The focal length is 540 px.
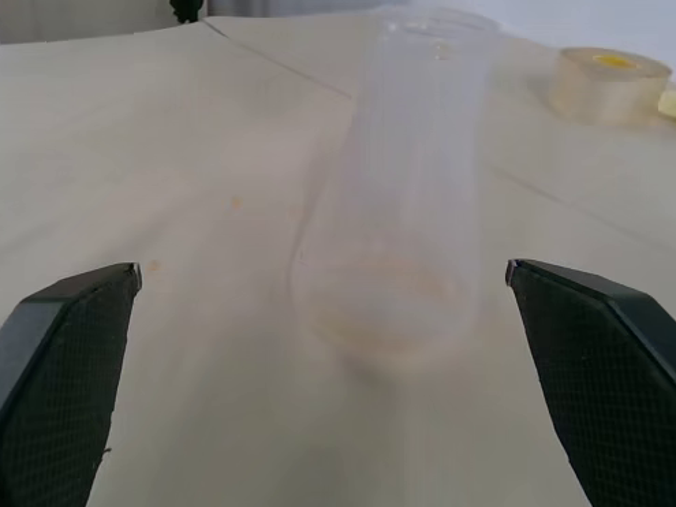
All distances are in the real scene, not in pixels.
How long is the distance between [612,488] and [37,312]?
81 millimetres

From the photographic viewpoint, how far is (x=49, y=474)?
0.06 m

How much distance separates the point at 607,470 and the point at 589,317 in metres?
0.02

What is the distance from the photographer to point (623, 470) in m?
0.07

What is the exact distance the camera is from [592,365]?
0.259ft

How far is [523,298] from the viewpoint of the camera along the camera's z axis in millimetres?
104

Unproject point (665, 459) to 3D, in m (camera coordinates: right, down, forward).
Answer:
(0.038, 0.024, 0.065)

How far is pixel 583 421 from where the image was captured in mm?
82

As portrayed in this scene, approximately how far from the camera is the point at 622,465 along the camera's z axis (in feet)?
0.24

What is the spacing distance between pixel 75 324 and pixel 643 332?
74 mm

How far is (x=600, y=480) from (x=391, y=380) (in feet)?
0.45

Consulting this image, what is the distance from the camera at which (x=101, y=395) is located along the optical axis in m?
0.08

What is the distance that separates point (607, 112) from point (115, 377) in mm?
519

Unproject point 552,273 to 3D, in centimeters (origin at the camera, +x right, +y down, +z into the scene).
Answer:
(3.6, 0.3, 9.2)

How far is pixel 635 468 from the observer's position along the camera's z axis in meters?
0.07

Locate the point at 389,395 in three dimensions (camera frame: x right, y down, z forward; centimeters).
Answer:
(1.9, 5.4, 20.7)

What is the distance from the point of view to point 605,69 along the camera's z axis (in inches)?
19.86

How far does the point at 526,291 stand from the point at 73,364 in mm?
78
